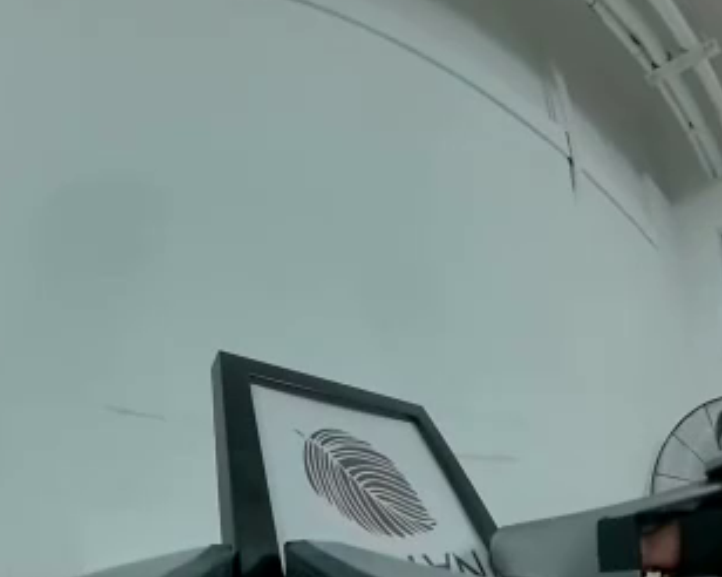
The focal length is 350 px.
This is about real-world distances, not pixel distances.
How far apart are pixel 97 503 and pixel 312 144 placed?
853 millimetres

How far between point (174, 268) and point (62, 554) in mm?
573

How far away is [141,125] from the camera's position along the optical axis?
0.611 m

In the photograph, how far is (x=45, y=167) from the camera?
49.7 centimetres

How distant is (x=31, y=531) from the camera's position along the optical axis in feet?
1.088

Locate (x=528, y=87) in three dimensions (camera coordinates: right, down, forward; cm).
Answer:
(69.5, -80.9, 141.2)

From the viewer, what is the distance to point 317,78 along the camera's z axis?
0.857 meters

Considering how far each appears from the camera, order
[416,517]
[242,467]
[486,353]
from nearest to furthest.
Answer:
[242,467]
[416,517]
[486,353]

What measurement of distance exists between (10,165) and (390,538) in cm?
81.6

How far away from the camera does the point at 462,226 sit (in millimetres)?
979

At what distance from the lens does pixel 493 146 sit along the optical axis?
3.762 ft

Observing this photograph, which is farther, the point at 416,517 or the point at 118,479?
the point at 118,479

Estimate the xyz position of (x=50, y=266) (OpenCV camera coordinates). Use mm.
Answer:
(-522, -68, 467)

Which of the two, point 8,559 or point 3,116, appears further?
point 3,116

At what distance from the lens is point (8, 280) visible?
422 millimetres

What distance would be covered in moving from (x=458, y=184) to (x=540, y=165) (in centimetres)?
48.7

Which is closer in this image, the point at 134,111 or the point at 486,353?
the point at 134,111

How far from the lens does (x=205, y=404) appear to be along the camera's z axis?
552mm

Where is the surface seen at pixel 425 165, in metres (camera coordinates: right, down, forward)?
(0.172, -0.318, 0.960)

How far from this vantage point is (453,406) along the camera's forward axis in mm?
840

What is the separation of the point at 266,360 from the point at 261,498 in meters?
0.542

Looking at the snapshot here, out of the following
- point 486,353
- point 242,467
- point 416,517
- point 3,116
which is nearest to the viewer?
point 242,467
